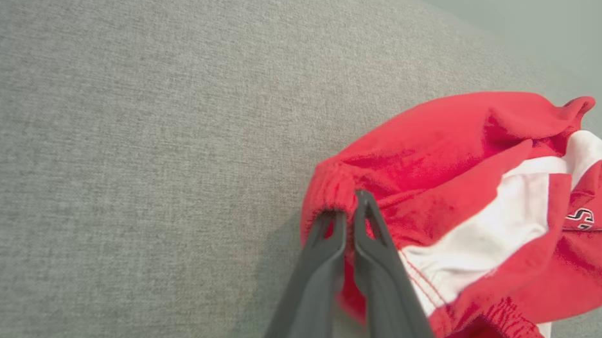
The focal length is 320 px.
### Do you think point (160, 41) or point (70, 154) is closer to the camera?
Point (70, 154).

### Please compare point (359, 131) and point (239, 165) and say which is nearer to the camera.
Point (239, 165).

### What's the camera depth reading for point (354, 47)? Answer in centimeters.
23cm.

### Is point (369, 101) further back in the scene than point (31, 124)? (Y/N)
Y.

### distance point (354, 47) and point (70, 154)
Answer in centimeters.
18cm.

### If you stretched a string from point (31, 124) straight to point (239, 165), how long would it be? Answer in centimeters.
8cm.

